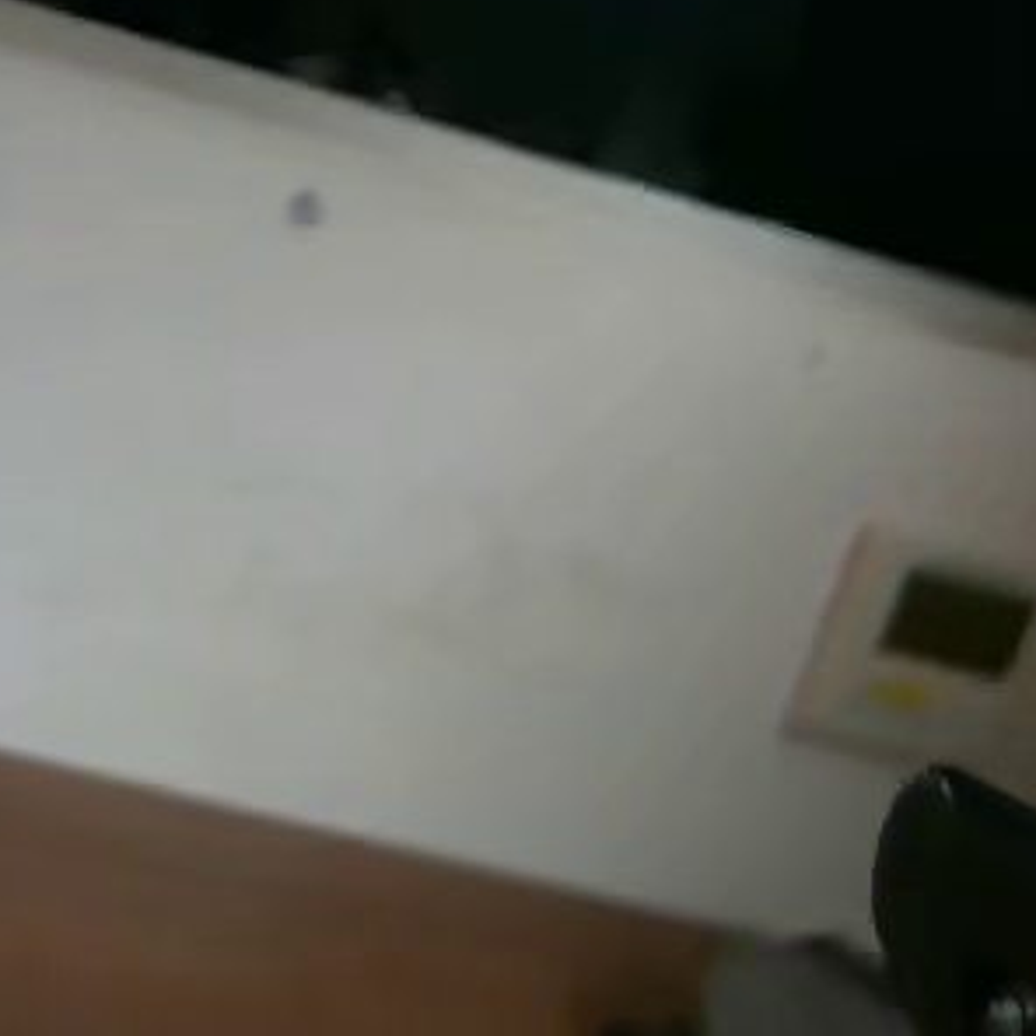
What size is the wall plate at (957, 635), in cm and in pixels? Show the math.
True size ≈ 12.9 cm
Edges: (902, 760), (958, 554)
Apparent size = √((958 − 902)² + (760 − 554)²) = 213 px
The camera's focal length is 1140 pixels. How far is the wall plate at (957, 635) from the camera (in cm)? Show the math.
Depth = focal length × true size / apparent size = 1140 × 12.9 / 213 = 69.0 cm
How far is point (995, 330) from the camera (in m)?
0.60
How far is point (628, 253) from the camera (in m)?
0.59
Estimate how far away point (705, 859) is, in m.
0.68
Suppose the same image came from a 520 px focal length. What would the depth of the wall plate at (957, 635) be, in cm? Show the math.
Depth = focal length × true size / apparent size = 520 × 12.9 / 213 = 31.5 cm
